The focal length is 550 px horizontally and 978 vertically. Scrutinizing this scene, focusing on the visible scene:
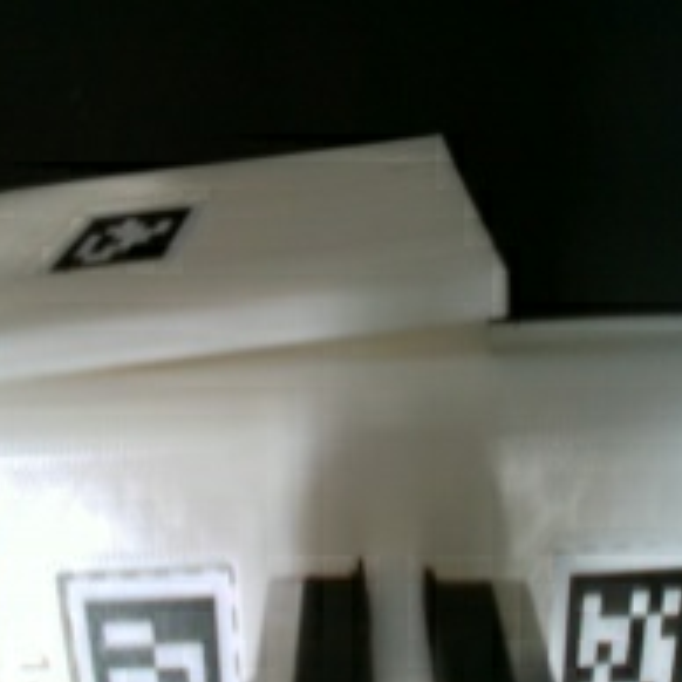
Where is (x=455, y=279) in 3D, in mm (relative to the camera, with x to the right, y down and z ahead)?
(16, -5, 78)

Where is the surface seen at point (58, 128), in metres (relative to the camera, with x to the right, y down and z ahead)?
(-0.065, -0.028, 0.130)

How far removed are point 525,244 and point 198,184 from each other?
0.250 feet

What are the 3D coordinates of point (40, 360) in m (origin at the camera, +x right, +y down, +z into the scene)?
(-0.043, 0.002, 0.081)

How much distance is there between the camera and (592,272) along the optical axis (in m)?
0.133

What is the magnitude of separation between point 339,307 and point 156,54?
7.1cm

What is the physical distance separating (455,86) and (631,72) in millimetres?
40

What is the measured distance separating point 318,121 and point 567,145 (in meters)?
0.058

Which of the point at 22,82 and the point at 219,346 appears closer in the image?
the point at 219,346

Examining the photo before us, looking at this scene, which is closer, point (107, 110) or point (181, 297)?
point (181, 297)

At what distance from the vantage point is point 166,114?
5.05 inches

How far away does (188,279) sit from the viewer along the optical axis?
0.087 metres

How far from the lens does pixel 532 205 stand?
13.0 cm

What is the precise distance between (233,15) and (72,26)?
1.42 inches

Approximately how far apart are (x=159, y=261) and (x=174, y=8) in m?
0.046

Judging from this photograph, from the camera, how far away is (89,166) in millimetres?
131

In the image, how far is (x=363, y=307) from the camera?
0.256 feet

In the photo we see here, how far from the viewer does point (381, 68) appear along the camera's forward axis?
0.125 meters

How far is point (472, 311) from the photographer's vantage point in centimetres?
7.9

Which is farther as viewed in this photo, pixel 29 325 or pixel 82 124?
pixel 82 124

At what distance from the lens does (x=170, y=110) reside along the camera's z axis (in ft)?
0.420
